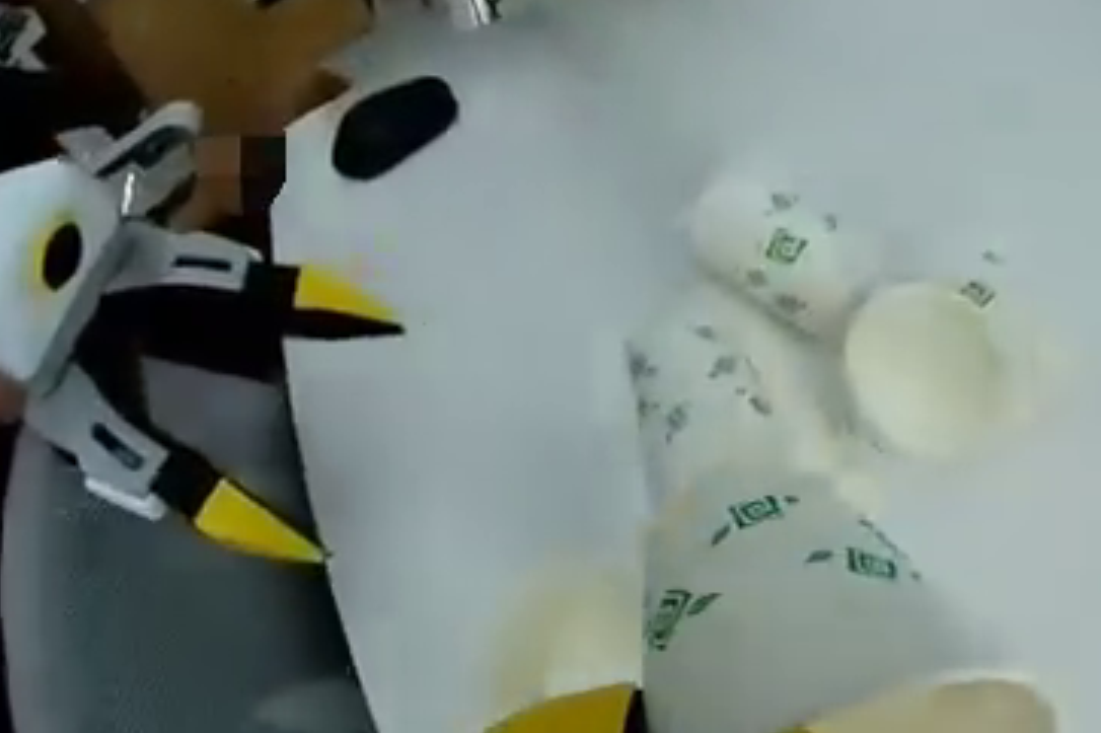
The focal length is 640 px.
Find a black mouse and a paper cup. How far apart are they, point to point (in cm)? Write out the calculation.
Black mouse: pixel (381, 129), depth: about 39.8 cm
Paper cup: pixel (780, 250), depth: about 28.9 cm
Gap in the image plane: about 27.4 cm
Depth gap = 39.8 - 28.9 = 10.9 cm
Total distance = sqrt(gap in the image plane^2 + depth gap^2) = sqrt(27.4^2 + 10.9^2) = 29.5 cm
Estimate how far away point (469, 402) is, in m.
0.338
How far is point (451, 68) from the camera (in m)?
0.446
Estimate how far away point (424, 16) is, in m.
1.499
